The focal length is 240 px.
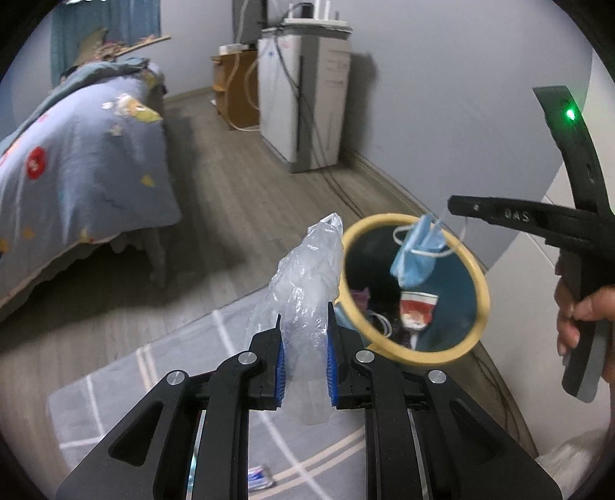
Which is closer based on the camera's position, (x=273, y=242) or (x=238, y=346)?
(x=238, y=346)

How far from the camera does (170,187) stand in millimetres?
450

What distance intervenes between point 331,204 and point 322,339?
2.499 feet

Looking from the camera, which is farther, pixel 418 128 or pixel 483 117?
pixel 418 128

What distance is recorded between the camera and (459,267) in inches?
14.08

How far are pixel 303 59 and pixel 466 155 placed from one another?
591 millimetres

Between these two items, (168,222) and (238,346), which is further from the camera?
(168,222)

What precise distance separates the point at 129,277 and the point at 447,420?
0.79 metres

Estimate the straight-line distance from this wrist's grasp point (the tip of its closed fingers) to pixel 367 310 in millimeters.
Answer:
354

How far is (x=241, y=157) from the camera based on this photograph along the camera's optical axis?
102.1 cm

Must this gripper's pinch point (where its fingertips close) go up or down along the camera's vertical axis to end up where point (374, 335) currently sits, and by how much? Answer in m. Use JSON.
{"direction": "down", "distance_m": 0.058}

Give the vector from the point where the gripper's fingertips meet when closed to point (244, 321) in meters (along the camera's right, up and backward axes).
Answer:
(-0.082, -0.053, -0.162)

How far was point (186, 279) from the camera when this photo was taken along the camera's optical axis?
59.1 cm

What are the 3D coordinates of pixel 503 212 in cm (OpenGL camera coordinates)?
(12.6, 2.7, -11.2)

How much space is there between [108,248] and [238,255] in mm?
523

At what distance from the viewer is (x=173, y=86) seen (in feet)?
6.41

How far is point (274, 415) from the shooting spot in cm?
22.1

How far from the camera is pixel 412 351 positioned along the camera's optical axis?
0.789 ft

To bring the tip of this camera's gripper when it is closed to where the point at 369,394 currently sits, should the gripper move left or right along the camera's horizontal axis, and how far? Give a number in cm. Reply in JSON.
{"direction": "right", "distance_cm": 1.9}

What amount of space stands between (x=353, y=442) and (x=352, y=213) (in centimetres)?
70.3

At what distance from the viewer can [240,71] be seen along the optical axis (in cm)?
98.7

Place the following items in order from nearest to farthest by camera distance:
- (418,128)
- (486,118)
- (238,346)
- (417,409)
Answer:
(417,409), (238,346), (486,118), (418,128)

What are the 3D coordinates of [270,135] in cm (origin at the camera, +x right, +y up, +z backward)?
(-17.1, 54.8, -99.0)

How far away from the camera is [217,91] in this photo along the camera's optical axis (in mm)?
1147

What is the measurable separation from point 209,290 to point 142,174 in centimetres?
33.5

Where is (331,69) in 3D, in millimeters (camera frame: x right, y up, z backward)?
(84, 653, -649)

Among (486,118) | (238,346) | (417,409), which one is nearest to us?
(417,409)
